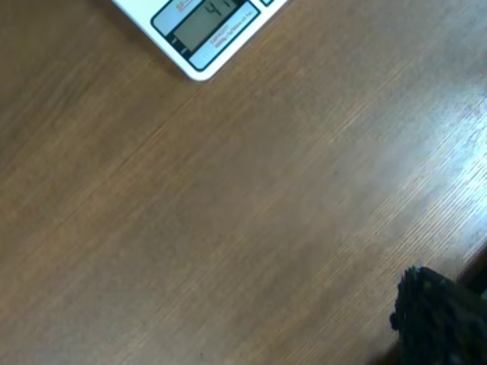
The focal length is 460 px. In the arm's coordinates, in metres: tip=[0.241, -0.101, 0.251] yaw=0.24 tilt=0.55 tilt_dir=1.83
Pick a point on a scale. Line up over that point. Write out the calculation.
Scale: at (221, 7)
Where the gripper would land: (195, 201)
Offset right in the picture: about 0.019 m
Offset up in the picture: about 0.149 m
Picture right, in the arm's axes = (cos(yaw), sin(yaw)) = (cos(0.24), sin(0.24)) = (0.971, 0.238)
Picture up, in the arm's axes = (-sin(yaw), cos(yaw)) = (-0.238, 0.971)
Move = offset right * picture right + offset up * picture up = 0.019 * (0.971, 0.238) + 0.149 * (-0.238, 0.971) = (-0.017, 0.149) m
Target = tip + move = (0.241, -0.101) + (-0.017, 0.149) = (0.224, 0.048) m
Distance to move = sqrt((-0.017)^2 + 0.149^2) = 0.150 m
Lined up already (within 0.02 m)? 0.150 >= 0.02, so no
